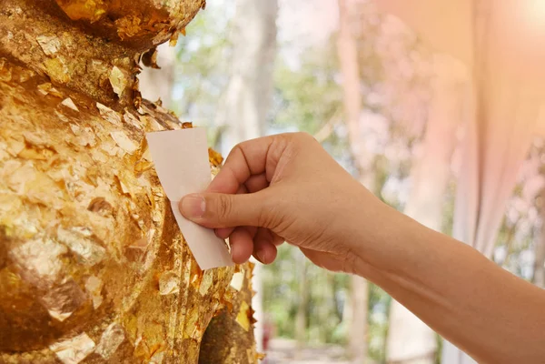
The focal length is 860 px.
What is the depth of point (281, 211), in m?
0.675
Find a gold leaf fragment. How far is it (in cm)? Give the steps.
Position in the image: (82, 245)
Edges: (58, 227), (102, 259)
Apparent span = sqrt((102 - 58)^2 + (259 - 227)^2) = 54 px
Physical span: about 3.5 cm
Depth = focal length * physical span / apparent span = 860 * 3.5 / 54 = 55.7 cm
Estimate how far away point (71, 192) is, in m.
0.554
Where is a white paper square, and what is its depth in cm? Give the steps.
Position in the image: (188, 180)
Edges: (170, 131), (212, 267)
Apparent span = sqrt((212 - 170)^2 + (267 - 131)^2) = 142 px
Physical span: about 10.6 cm
Depth = focal length * physical span / apparent span = 860 * 10.6 / 142 = 64.2 cm
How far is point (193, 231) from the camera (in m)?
0.631
